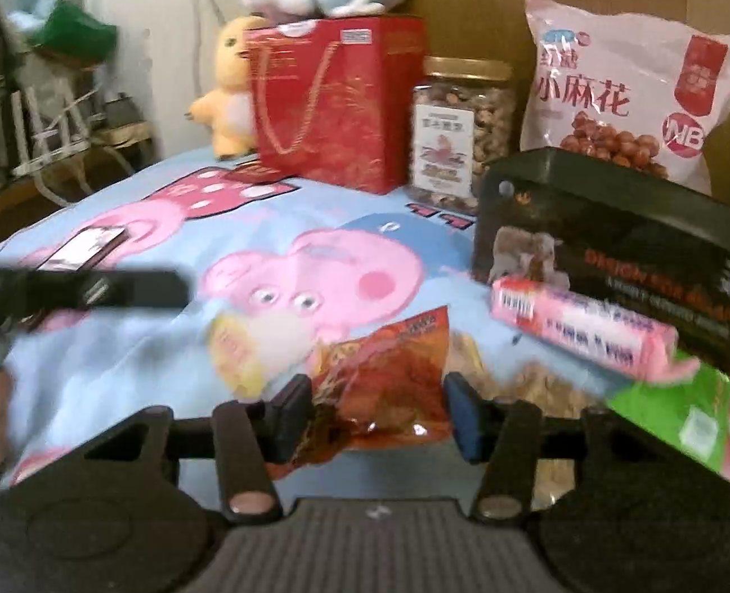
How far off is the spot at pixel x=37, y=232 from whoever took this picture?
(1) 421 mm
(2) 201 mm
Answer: 1
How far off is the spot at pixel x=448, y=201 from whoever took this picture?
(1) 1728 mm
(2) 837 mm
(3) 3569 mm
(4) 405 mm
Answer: 4
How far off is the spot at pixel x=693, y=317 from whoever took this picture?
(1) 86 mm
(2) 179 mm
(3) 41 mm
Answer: 2
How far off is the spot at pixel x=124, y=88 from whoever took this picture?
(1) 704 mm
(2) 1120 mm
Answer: 1
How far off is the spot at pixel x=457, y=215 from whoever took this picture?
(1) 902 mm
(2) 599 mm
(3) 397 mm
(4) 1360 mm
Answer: 3
